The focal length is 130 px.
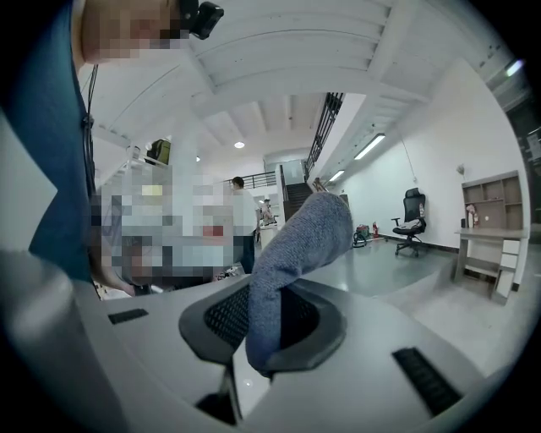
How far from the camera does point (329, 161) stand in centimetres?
340.5

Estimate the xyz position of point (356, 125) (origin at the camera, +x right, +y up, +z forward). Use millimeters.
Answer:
(1568, 1572, 1763)

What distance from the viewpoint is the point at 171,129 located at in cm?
122.5

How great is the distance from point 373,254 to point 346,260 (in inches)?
24.55

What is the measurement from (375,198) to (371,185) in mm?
412

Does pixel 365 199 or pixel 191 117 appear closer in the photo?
pixel 191 117

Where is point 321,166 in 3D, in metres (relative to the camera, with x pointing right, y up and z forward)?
(1.734, 1.546, 3.894)

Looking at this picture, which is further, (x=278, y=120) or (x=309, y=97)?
(x=278, y=120)

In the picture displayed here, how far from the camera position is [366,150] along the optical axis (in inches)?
95.13

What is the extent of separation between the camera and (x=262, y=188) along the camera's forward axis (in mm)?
7010

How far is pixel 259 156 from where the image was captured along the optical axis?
7.19 meters

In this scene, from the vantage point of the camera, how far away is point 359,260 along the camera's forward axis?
196.3 cm

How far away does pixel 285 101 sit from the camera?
4534mm

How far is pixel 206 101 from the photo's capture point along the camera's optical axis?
48.38 inches

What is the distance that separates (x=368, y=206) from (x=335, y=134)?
2569mm

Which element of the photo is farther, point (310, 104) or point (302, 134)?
point (302, 134)

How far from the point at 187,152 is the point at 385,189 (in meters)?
4.21

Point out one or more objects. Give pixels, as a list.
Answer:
- cloth [295,254]
